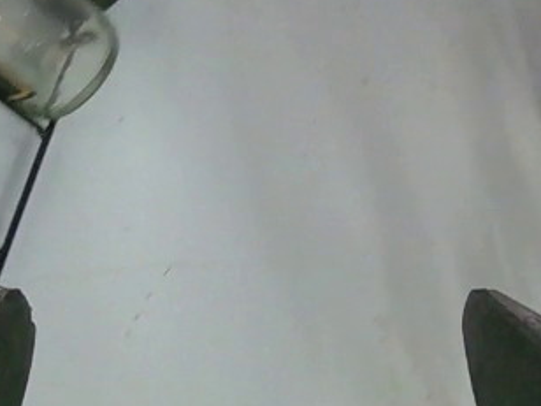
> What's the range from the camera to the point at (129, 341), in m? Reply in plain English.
The distance from the camera to the point at (129, 341) is 0.43 m.
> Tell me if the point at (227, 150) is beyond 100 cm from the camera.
no
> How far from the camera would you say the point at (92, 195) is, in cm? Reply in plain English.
The point at (92, 195) has a depth from the camera of 47 cm.
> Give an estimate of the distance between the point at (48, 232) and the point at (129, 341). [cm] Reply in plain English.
Going straight from the point at (48, 232) to the point at (129, 341) covers 8 cm.
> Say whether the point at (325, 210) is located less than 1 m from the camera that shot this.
yes
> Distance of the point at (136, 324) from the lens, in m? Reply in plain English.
From the viewpoint of this photo, the point at (136, 324) is 0.44 m away.
